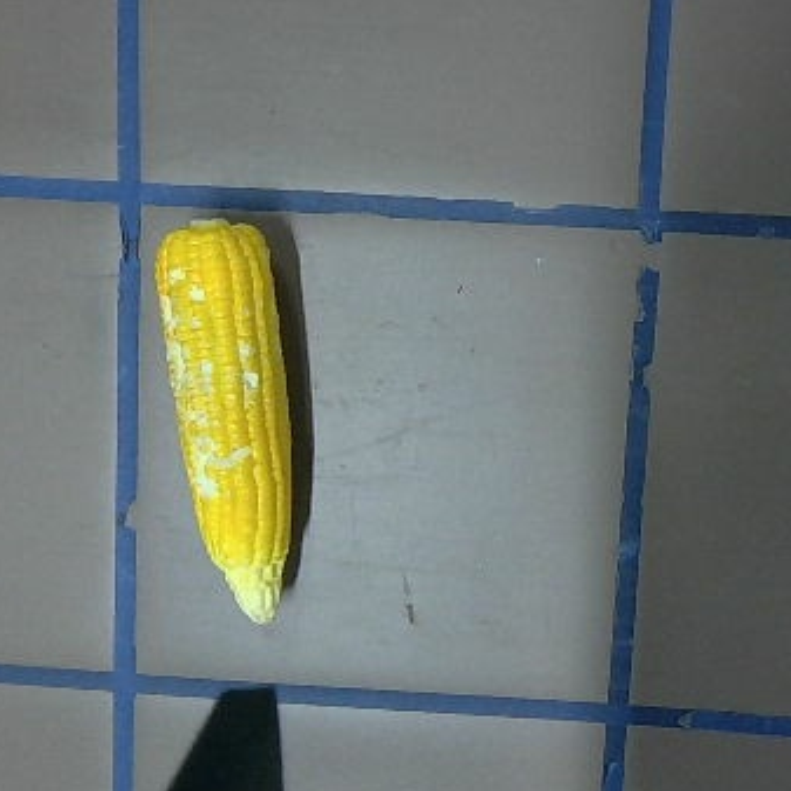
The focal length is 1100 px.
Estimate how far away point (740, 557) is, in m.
0.511
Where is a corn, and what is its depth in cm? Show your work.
Position in the image: (217, 296)
Opposite edges: (206, 222), (263, 622)
Size in the image = √((263 − 206)² + (622 − 222)²) = 404 px
Real size ≈ 18.1 cm
Depth = focal length × real size ÷ size in the image = 1100 × 18.1 ÷ 404 = 49.3 cm
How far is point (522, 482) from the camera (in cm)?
50.9
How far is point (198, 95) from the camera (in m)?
0.486
